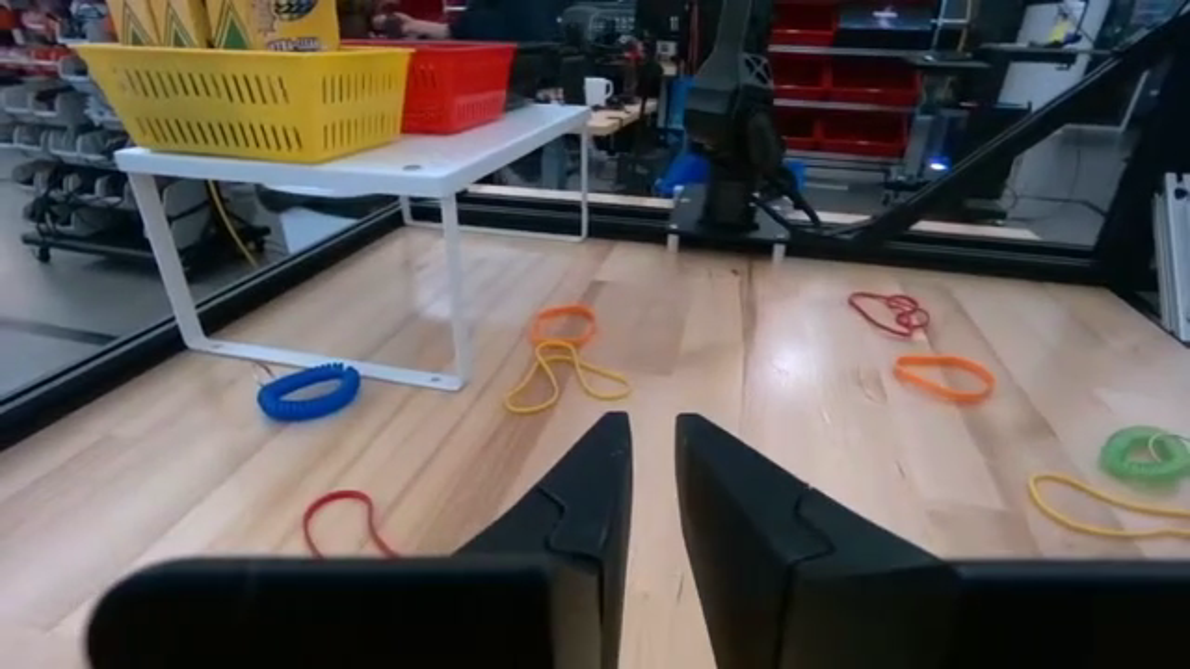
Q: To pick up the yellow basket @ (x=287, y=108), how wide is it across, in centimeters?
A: It measures about 5.8 cm.
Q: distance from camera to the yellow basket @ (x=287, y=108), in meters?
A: Close to 0.312 m.
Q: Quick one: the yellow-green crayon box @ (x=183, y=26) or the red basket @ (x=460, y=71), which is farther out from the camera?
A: The red basket.
